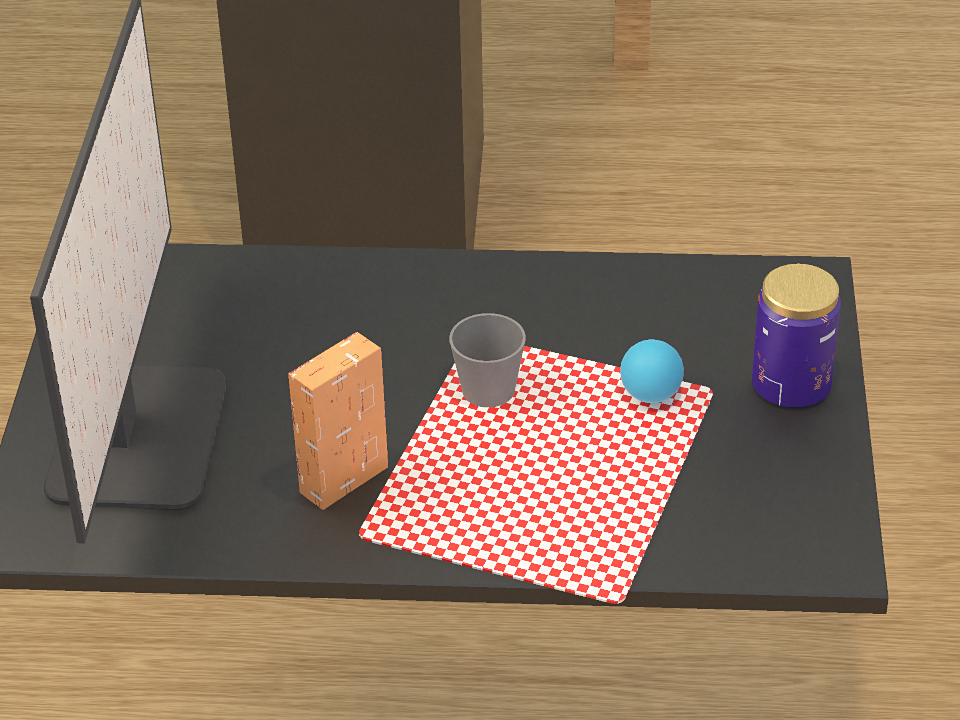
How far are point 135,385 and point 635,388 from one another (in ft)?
1.826

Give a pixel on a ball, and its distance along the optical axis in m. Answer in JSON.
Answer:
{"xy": [651, 371], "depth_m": 2.438}

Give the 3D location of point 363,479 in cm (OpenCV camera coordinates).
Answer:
(-12.4, 12.7, 239.6)

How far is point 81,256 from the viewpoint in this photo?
215.9cm

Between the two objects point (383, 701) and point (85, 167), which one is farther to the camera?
point (383, 701)

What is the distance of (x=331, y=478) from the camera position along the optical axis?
7.724 feet

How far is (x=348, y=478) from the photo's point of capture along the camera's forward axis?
2.376 m

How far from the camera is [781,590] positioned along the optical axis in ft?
7.457

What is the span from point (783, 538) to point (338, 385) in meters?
0.486

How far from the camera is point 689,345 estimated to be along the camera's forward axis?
256.3cm

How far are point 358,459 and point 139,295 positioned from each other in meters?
0.300

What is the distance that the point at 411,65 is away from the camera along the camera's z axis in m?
3.603

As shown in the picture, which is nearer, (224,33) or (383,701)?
(383,701)

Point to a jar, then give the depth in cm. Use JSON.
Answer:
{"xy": [796, 335], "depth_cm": 240.5}

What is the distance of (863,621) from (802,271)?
3.554ft

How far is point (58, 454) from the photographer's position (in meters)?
2.429

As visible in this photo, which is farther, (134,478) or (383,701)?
(383,701)

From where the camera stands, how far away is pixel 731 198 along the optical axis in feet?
13.709

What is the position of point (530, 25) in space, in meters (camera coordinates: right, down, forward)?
(0.104, -0.689, 4.638)
